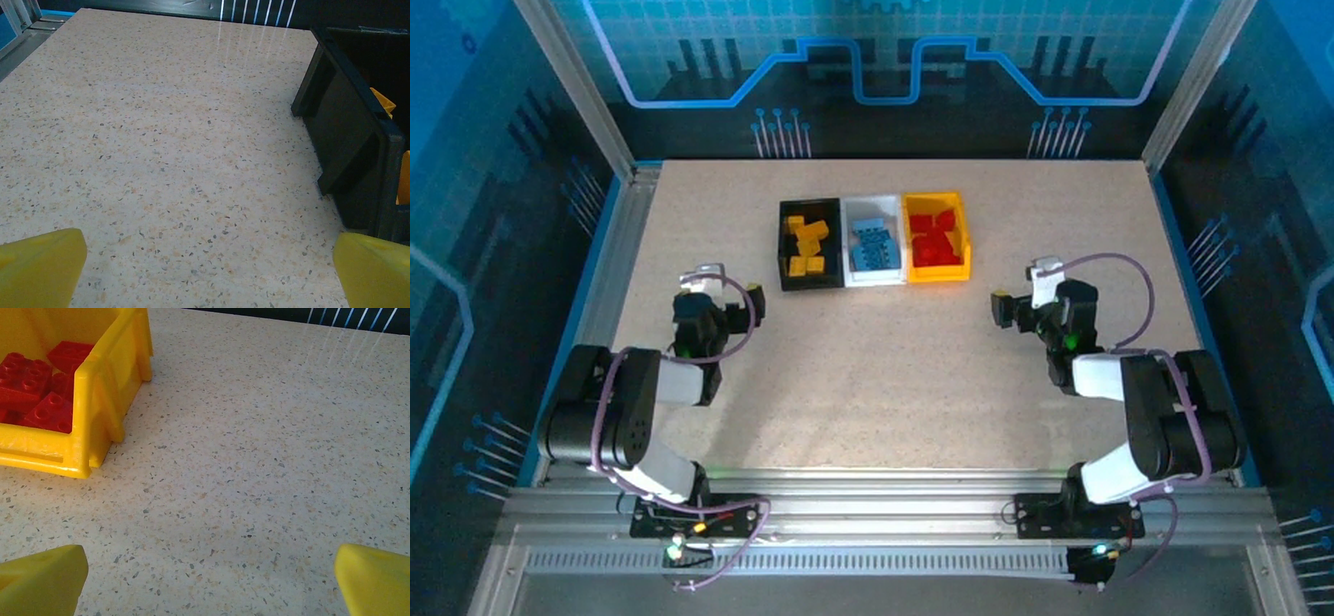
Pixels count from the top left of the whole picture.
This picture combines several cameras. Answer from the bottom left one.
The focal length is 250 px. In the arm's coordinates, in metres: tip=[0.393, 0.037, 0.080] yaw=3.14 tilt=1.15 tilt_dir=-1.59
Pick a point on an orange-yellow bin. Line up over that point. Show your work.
Orange-yellow bin: at (97, 391)
Where the gripper would land: (204, 598)
Gap right in the image ~ -0.074 m
Gap up in the image ~ 0.112 m
Image right, in the arm's axes = (cos(yaw), sin(yaw)) = (cos(3.14), sin(3.14)) = (-1.000, 0.002)
Image up, in the arm's axes = (-sin(yaw), cos(yaw)) = (-0.002, -1.000)
Move = gap right * image right + gap up * image up = -0.074 * (-1.000, 0.002) + 0.112 * (-0.002, -1.000) = (0.074, -0.112) m
Goal = tip + move = (0.393, 0.037) + (0.074, -0.112) = (0.467, -0.075) m
Distance to move = sqrt(0.074**2 + (-0.112)**2) = 0.134 m
Lined up before moving (within 0.02 m)? 0.134 >= 0.02, so no
